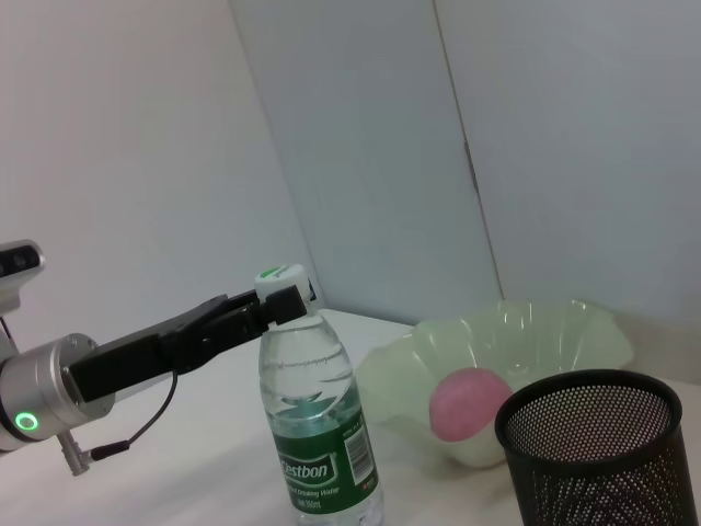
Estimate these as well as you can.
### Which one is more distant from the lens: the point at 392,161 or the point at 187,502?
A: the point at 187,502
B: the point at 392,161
B

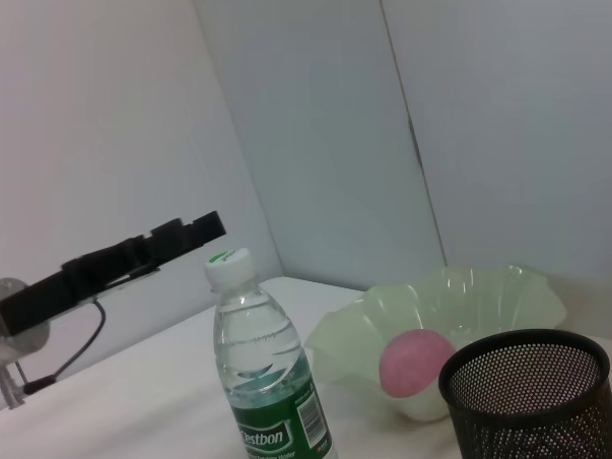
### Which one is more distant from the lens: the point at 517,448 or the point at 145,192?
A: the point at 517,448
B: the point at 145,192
B

